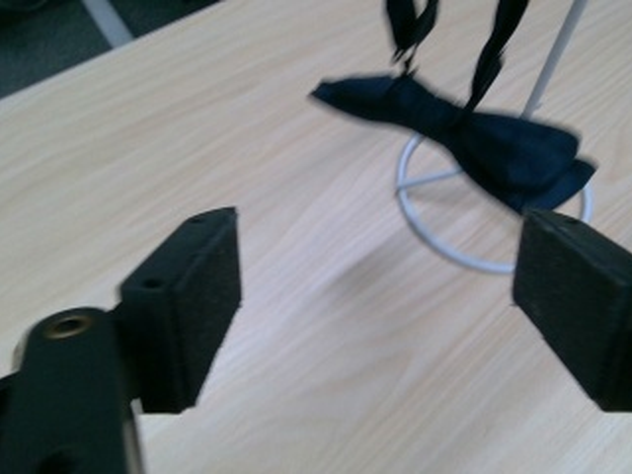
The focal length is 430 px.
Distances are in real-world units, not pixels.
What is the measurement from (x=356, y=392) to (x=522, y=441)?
95 millimetres

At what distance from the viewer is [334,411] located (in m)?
0.242

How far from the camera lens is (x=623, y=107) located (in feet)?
1.078

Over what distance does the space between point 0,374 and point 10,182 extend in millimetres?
144

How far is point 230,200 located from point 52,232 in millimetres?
123

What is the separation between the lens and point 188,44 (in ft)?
1.301

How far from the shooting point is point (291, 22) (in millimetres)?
402

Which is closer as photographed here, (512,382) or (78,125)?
(512,382)

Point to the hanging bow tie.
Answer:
[467,139]

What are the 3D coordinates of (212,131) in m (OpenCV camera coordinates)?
(-0.081, -0.083, 0.345)

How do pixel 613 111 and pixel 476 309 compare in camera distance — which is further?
pixel 613 111

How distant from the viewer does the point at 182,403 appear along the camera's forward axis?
7.7 centimetres

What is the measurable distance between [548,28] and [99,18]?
60.49 inches

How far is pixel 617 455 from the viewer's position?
218 mm

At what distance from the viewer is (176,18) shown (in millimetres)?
1471

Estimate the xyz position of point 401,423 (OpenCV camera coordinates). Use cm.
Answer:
(4.8, 10.4, 23.5)

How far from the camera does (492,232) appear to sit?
28.6 cm

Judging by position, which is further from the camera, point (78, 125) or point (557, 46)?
point (78, 125)
